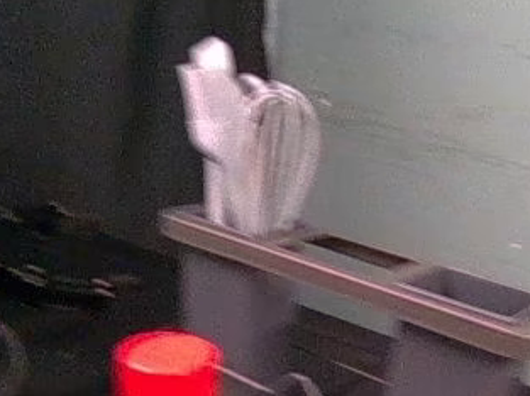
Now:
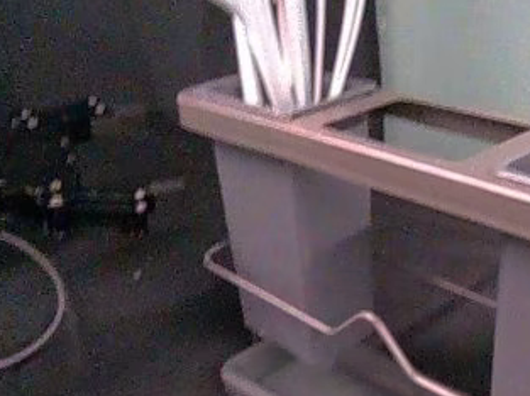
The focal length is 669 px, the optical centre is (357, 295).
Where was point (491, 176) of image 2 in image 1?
[391, 286]
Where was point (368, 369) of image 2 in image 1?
out of view
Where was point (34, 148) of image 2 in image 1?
[15, 238]
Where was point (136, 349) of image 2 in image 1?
out of view
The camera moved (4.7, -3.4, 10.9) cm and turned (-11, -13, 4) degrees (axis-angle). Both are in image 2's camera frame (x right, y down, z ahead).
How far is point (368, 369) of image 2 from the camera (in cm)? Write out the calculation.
In image 1: out of view, so can't triangulate
Depth ≈ 36.3 cm
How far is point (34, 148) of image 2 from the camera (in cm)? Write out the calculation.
In image 1: (15, 238)
Lens distortion: small
With the camera's turn undone = (15, 238) rotated by (11, 13, -4) degrees = (175, 133)
Parallax in x = 175 - 34 = 141 px
Pixels from centre = 175 - 357 = -182 px
Depth = (focal length * move right - pixels from centre * move ahead) / parallax = (669 * 4.7 - (-182) * 10.9) / 141 = (3144.3 - (-1983.8)) / 141 = 5128.1 / 141 = 36.4 cm
